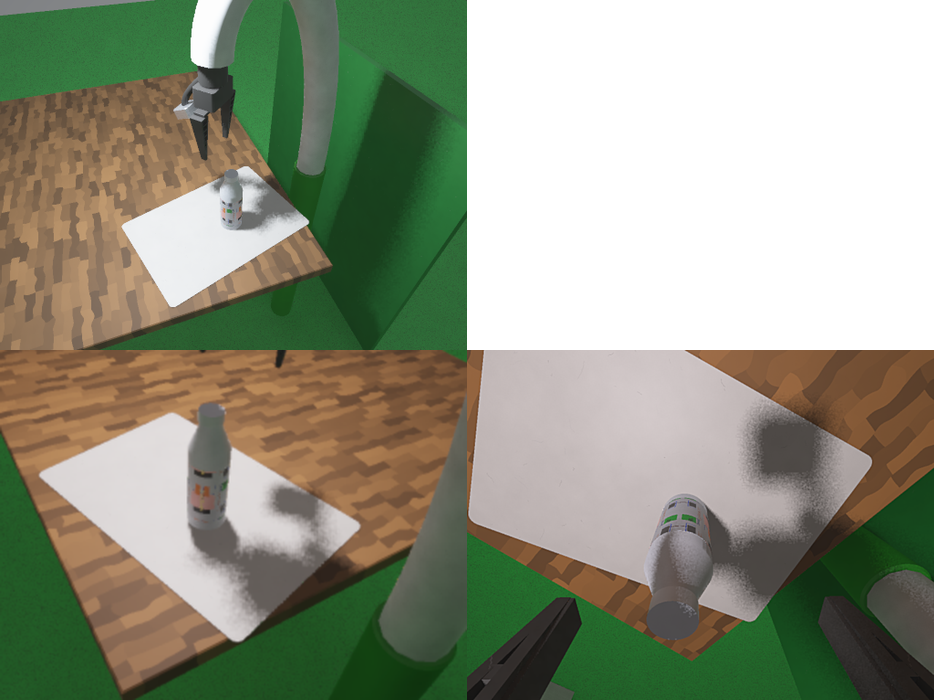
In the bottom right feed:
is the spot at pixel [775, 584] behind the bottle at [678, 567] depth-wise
yes
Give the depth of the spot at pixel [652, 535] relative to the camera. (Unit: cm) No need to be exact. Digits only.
30
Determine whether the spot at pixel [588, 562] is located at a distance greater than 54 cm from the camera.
no
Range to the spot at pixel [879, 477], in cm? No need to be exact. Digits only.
27
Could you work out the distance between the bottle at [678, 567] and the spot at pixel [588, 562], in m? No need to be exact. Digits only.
0.20
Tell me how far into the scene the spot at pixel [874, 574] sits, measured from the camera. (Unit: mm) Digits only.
309
